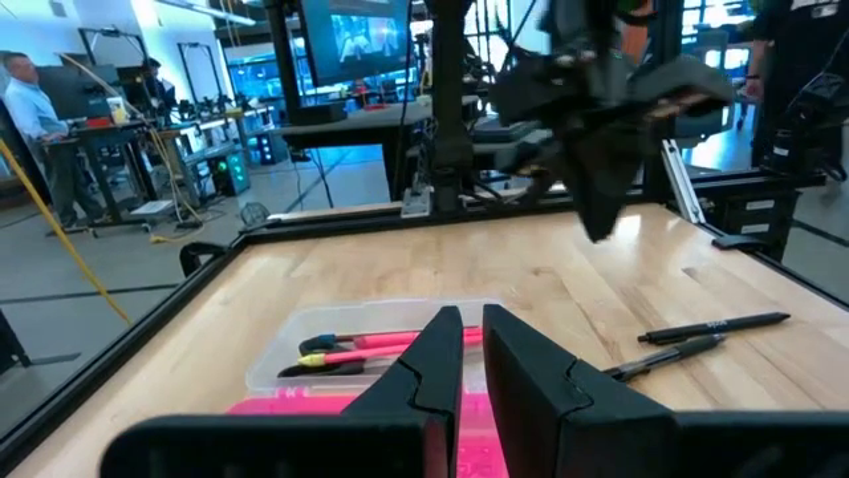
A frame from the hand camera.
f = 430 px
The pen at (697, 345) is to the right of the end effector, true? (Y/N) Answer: Y
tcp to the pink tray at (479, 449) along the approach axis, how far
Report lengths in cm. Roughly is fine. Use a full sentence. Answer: In the pointing direction, the distance still to close between the jaws and the pink tray at (479, 449) is 13 centimetres.
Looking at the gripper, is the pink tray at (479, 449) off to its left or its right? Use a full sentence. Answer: The side of the gripper that the pink tray at (479, 449) is on is the right.
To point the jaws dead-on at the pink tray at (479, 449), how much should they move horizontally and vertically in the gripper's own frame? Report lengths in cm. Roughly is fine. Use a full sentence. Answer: The sideways and vertical offset from the gripper's axis to the pink tray at (479, 449) is 3 centimetres right and 18 centimetres down.
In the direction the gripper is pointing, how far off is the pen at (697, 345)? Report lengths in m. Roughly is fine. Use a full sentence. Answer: In the pointing direction, the distance still to close between the jaws and the pen at (697, 345) is 0.22 metres.
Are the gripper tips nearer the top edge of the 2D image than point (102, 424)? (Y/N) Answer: Y.
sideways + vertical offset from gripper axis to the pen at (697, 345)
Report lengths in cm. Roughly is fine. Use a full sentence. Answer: To center the pen at (697, 345) on the tool axis, the gripper moves 22 centimetres right and 15 centimetres down.
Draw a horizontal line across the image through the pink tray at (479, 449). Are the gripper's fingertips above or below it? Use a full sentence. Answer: The gripper's fingertips appear above the pink tray at (479, 449) in the image.
